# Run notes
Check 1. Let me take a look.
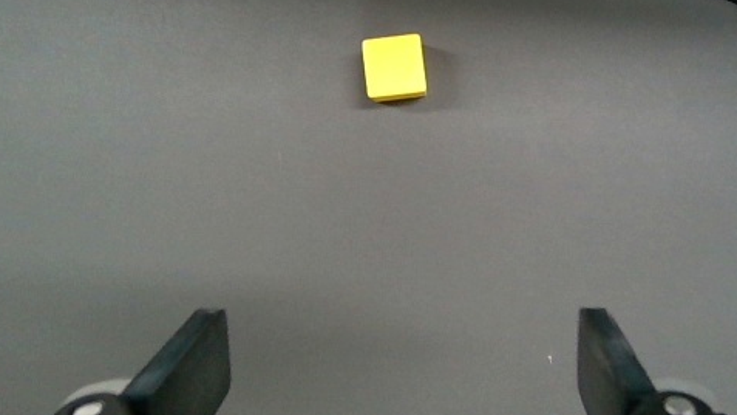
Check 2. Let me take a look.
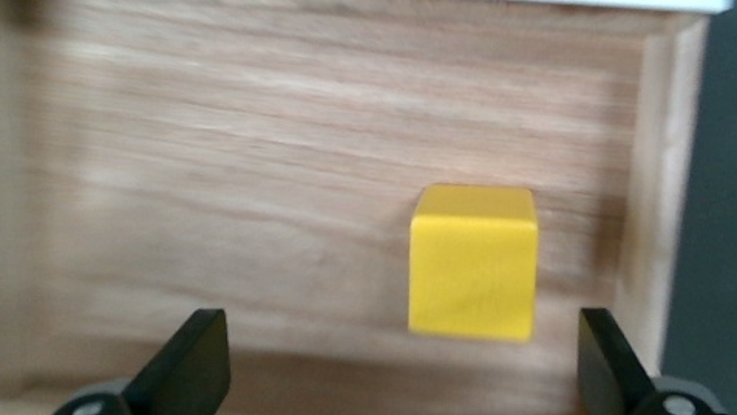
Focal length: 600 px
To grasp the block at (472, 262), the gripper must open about 47mm.
